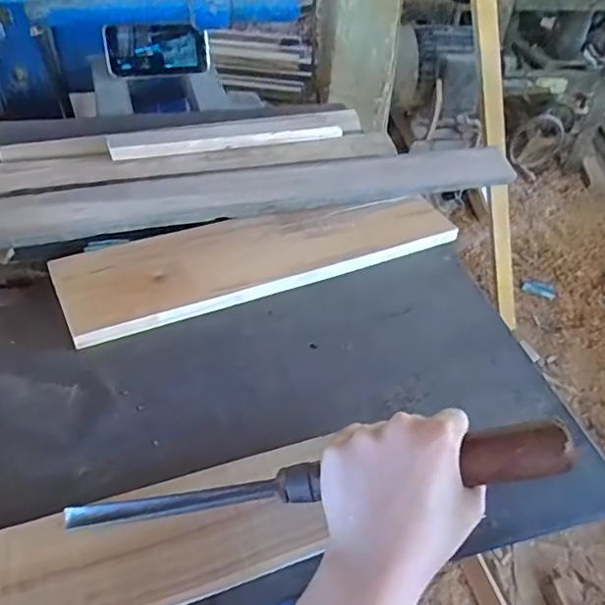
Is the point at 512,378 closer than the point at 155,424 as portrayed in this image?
No

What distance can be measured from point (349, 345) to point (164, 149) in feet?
1.05

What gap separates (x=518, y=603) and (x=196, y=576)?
0.97 m

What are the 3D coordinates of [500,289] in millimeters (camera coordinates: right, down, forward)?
(547, -37, 1567)

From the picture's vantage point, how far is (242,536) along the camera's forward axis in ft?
1.14

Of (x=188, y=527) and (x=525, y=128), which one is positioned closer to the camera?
(x=188, y=527)

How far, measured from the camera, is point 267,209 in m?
0.58

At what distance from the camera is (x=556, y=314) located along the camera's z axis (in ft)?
5.46

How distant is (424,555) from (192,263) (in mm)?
327

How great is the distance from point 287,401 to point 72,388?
165 mm

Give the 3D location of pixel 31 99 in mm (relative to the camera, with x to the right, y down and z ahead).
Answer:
(-445, -333, 931)

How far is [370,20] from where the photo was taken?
1211 mm

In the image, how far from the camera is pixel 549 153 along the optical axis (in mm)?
2093

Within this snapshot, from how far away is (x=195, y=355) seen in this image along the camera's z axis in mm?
468

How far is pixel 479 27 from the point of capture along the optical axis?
1.20 meters

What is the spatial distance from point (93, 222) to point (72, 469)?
24.6 centimetres

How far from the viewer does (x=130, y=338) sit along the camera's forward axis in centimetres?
47.0

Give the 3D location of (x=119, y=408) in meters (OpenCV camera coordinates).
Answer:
(-0.137, 0.079, 0.424)

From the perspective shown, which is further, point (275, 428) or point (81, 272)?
point (81, 272)

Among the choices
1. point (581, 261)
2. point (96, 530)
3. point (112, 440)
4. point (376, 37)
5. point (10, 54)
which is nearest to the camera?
point (96, 530)

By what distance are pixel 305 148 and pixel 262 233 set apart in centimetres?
16.4

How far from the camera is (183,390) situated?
443mm

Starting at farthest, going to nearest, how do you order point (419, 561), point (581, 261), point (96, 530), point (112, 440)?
point (581, 261) → point (112, 440) → point (96, 530) → point (419, 561)
